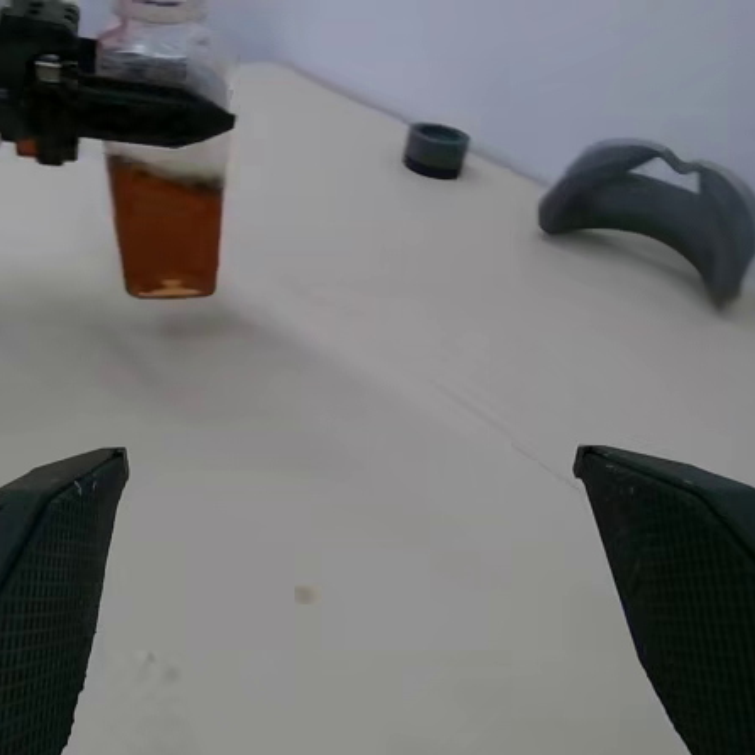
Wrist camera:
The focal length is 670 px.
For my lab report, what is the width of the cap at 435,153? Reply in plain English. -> Around 0.061 m across.
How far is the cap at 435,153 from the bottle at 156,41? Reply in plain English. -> I'd say 0.433 m.
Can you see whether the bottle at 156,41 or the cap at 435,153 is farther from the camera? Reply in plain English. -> the cap
